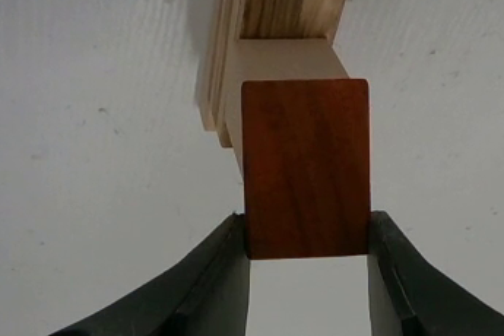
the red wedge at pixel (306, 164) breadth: 1.2in
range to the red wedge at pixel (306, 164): 5.3in
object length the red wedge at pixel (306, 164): 1.6in
